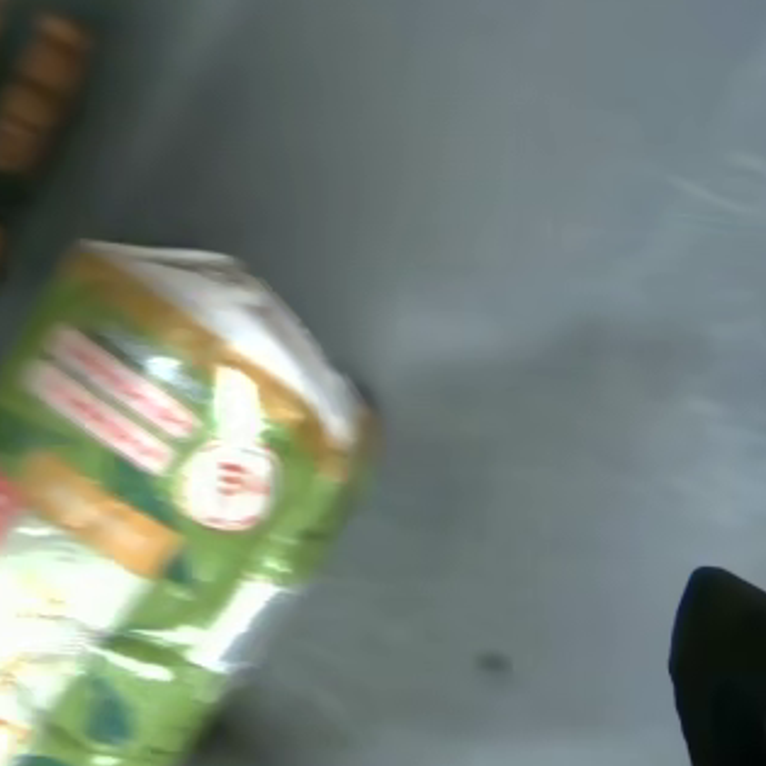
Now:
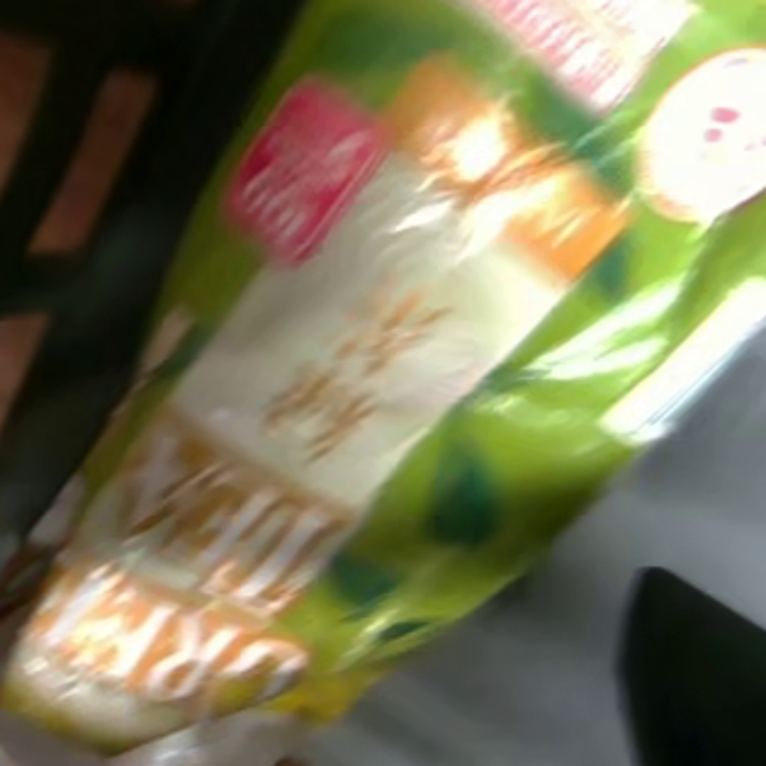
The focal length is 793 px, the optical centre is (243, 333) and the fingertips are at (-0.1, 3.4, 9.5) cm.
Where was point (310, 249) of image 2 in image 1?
out of view
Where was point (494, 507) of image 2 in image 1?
[130, 722]
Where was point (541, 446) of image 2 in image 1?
[153, 678]
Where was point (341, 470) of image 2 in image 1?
[16, 700]
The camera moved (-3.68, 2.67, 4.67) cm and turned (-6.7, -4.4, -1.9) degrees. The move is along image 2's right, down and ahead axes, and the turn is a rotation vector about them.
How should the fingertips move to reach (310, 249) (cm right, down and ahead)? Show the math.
Same point in image 1: out of view, so can't triangulate
Depth: about 7.5 cm
Right of the camera = (x - centre x) * depth / focal length = (310 - 243) * 7.5 / 793 = 0.6 cm
Down from the camera = (y - centre y) * depth / focal length = (249 - 333) * 7.5 / 793 = -0.8 cm
Offset = (right, down, depth) - fingertips = (0.6, -0.8, 7.5) - (-0.1, 3.4, 9.5) = (0.7, -4.2, -2.0) cm
Is that point where the fingertips would close? no
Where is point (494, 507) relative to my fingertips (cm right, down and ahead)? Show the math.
Same point in image 1: (130, 722)
Lens distortion: small
Corrected for the turn = (130, 722) rotated by (6.7, 4.4, 1.9) degrees = (185, 607)
Parallax in x = 185 - 494 = -309 px
Pixels from centre = 185 - 243 = -58 px
Depth = (focal length * move right - pixels from centre * move ahead) / parallax = (793 * (-3.68) - (-58) * 4.67) / (-309) = (-2918.24 - (-270.86)) / (-309) = -2647.38 / (-309) = 8.6 cm
Right of the camera = (x - centre x) * depth / focal length = (494 - 243) * 8.6 / 793 = 2.7 cm
Down from the camera = (y - centre y) * depth / focal length = (507 - 333) * 8.6 / 793 = 1.9 cm
Offset = (right, down, depth) - fingertips = (2.7, 1.9, 8.6) - (-0.1, 3.4, 9.5) = (2.8, -1.5, -0.9) cm
Is that point where the fingertips would close? maybe
